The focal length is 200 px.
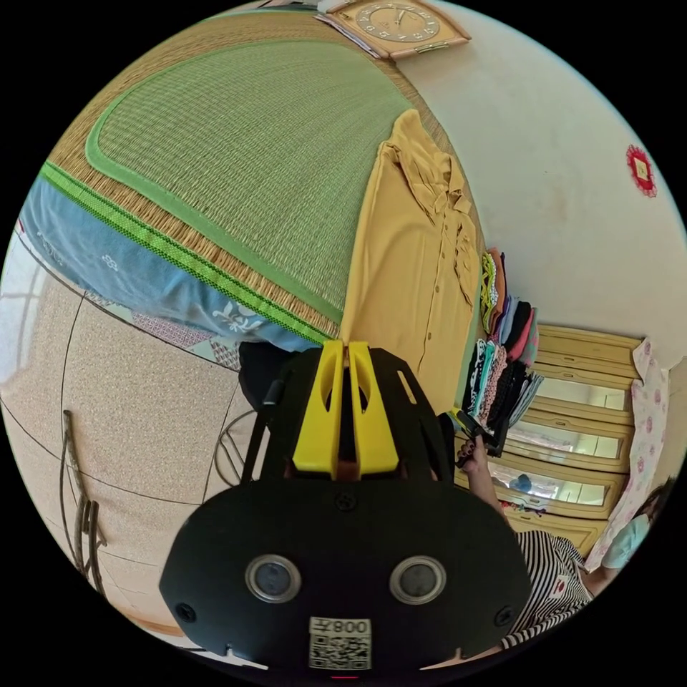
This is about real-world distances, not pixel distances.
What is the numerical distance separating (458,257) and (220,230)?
2.350ft

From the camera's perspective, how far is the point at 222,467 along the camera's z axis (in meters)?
0.849

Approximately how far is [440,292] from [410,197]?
0.265 meters

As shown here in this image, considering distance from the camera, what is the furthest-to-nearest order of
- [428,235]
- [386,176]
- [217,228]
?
[428,235] → [386,176] → [217,228]

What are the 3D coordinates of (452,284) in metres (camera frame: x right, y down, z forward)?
(0.346, -0.214, 0.588)

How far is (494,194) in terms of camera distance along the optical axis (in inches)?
28.63

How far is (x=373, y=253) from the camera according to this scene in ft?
1.046

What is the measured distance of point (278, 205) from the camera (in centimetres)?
19.6

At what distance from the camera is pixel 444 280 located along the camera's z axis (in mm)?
537

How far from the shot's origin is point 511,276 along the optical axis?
47.79 inches

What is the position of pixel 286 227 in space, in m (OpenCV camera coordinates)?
(-0.073, -0.147, 0.212)

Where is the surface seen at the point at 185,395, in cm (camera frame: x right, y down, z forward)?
(-71.2, 20.0, 70.9)

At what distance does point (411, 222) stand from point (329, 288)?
293mm

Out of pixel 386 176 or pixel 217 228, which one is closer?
pixel 217 228

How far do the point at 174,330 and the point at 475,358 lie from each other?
4.785ft

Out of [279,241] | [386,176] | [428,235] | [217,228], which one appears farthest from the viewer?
[428,235]

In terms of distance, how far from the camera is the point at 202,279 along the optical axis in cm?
16.3

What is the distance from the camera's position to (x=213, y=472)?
0.815 metres

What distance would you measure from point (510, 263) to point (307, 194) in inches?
63.24

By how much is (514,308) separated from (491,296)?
566 mm

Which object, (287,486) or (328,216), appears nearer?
(287,486)

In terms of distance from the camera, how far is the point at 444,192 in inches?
19.54

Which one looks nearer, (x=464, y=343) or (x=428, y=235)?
(x=428, y=235)
